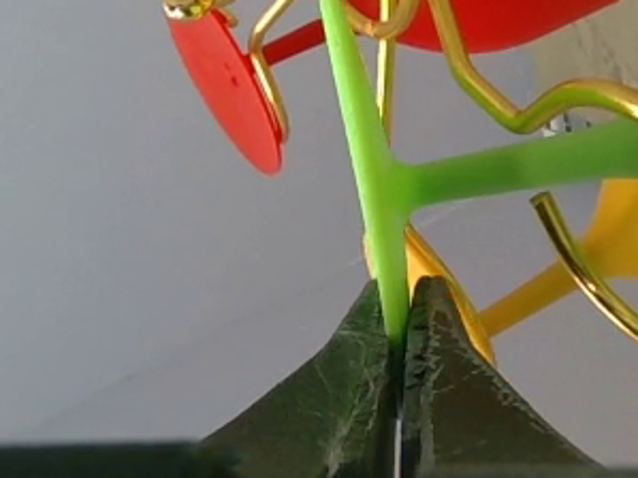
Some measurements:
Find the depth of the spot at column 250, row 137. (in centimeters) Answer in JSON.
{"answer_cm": 30.1}
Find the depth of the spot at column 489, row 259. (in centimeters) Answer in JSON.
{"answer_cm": 64.5}
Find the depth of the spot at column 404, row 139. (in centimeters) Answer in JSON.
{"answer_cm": 67.3}
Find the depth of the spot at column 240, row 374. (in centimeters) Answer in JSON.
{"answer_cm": 62.3}
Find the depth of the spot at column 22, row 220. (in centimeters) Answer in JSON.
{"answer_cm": 57.6}
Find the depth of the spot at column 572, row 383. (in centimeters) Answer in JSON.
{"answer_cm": 51.4}
